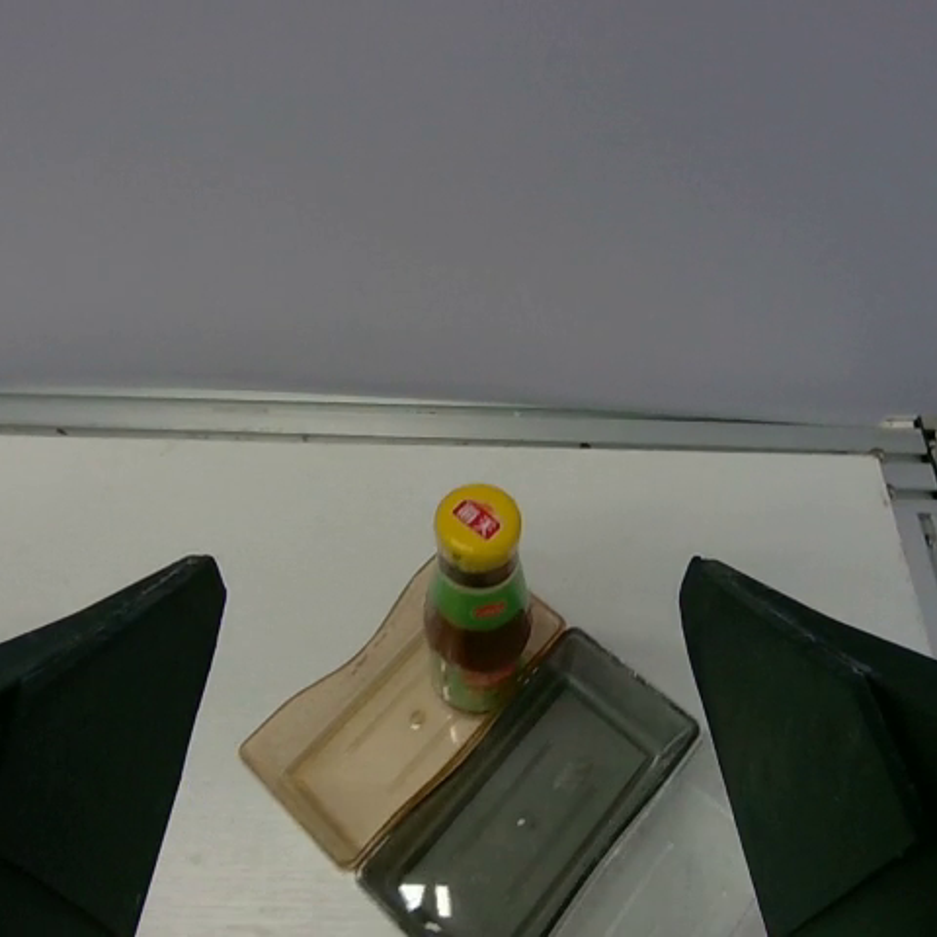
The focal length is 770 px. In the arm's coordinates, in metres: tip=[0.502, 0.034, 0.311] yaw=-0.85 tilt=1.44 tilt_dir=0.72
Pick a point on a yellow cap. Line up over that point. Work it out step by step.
Yellow cap: at (477, 516)
Going straight down, the gripper lands at: (473, 822)
Gap right in the picture ≈ 0.006 m
Gap up in the picture ≈ 0.078 m
Picture right, in the arm's axes = (cos(yaw), sin(yaw)) = (cos(-0.85), sin(-0.85)) = (0.660, -0.751)
Picture up, in the arm's axes = (-sin(yaw), cos(yaw)) = (0.751, 0.660)
Move = gap right × picture right + gap up × picture up = 0.006 × (0.660, -0.751) + 0.078 × (0.751, 0.660) = (0.063, 0.047) m
Target = tip + move = (0.502, 0.034) + (0.063, 0.047) = (0.565, 0.081) m
Length of the move = √(0.063² + 0.047²) = 0.079 m
Lined up before moving (within 0.02 m)? 0.079 ≥ 0.02, so no
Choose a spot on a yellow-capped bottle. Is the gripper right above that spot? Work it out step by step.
Yellow-capped bottle: at (477, 619)
Going straight down, the gripper lands at: (473, 822)
Gap right in the picture ≈ 0.005 m
Gap up in the picture ≈ 0.059 m
Picture right, in the arm's axes = (cos(yaw), sin(yaw)) = (cos(-0.85), sin(-0.85)) = (0.660, -0.751)
Picture up, in the arm's axes = (-sin(yaw), cos(yaw)) = (0.751, 0.660)
Move = gap right × picture right + gap up × picture up = 0.005 × (0.660, -0.751) + 0.059 × (0.751, 0.660) = (0.048, 0.035) m
Target = tip + move = (0.502, 0.034) + (0.048, 0.035) = (0.550, 0.069) m
Length of the move = √(0.048² + 0.035²) = 0.059 m
Lined up (within 0.02 m)? 0.059 ≥ 0.02, so no
